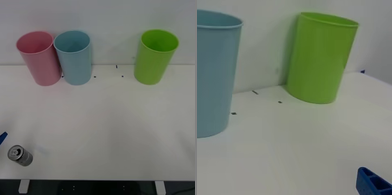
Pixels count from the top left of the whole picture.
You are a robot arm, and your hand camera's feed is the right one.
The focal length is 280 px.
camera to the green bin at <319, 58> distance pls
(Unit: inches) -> approx. 29.0 inches
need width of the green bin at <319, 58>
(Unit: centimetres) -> approx. 15.5 centimetres
